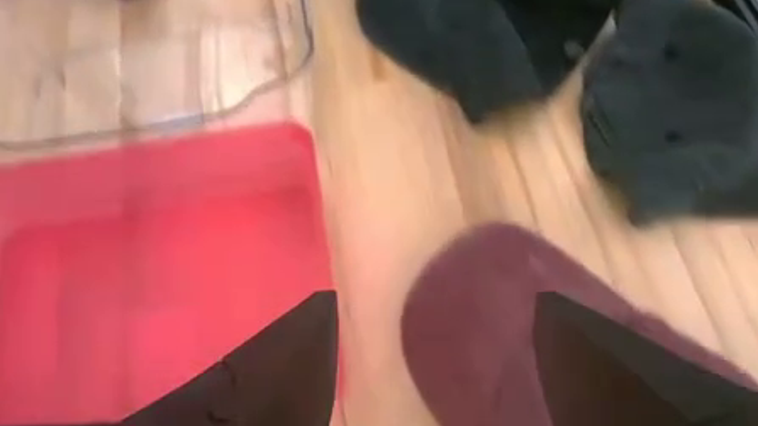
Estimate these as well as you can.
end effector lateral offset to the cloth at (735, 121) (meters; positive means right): 0.232
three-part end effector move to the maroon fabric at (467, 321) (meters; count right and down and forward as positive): 0.037, 0.122, 0.200
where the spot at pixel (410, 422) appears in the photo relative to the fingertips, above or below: below
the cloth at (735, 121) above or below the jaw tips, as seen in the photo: above
